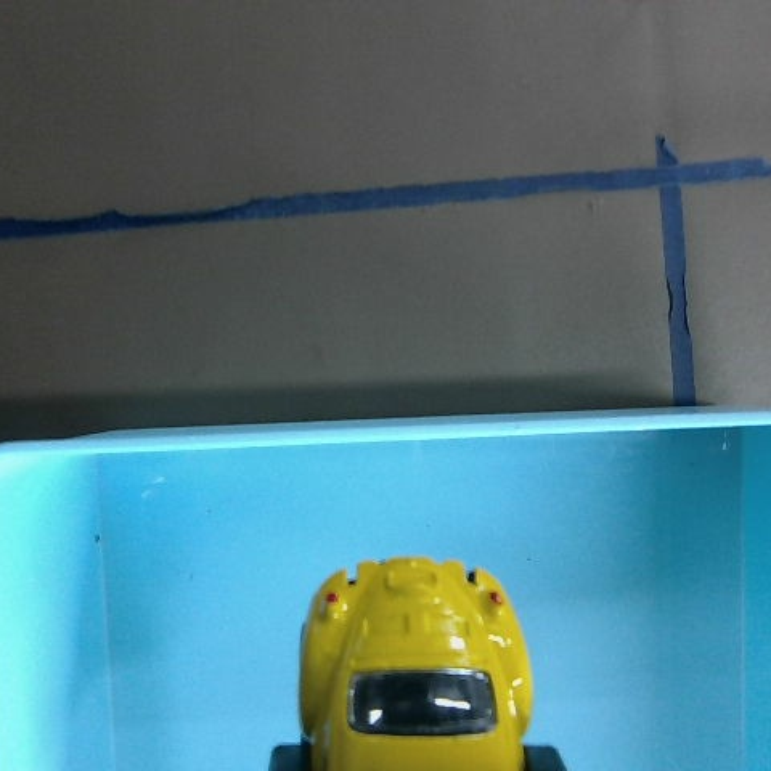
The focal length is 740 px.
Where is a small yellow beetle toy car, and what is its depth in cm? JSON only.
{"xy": [416, 675], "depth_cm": 13.9}
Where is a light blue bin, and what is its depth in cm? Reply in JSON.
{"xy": [673, 553], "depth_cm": 35.2}
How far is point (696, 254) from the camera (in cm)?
34.9
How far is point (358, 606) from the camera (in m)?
0.154
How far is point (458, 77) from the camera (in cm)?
34.1
